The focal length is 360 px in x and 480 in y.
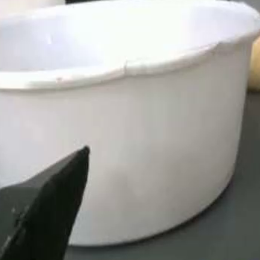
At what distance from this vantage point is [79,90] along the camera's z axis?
194mm

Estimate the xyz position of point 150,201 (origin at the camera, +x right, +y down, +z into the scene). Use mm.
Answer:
(14, 34, 231)

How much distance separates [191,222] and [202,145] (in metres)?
0.048

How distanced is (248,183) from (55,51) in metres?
0.211

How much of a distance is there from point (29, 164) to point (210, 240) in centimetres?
11.9

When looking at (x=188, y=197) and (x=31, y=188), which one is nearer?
(x=31, y=188)

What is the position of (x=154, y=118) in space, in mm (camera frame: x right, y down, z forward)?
(15, -5, 207)

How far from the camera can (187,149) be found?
8.89 inches

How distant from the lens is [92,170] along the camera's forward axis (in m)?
0.216

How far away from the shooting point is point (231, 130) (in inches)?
9.91

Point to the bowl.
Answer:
(102, 109)

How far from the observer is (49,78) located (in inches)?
7.42

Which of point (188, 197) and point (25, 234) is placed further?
point (188, 197)

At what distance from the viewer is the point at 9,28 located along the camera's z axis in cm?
35.0

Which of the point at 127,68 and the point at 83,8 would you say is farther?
the point at 83,8

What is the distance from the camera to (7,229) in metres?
0.092

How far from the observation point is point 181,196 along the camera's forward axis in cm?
24.0

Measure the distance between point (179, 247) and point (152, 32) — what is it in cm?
19.5
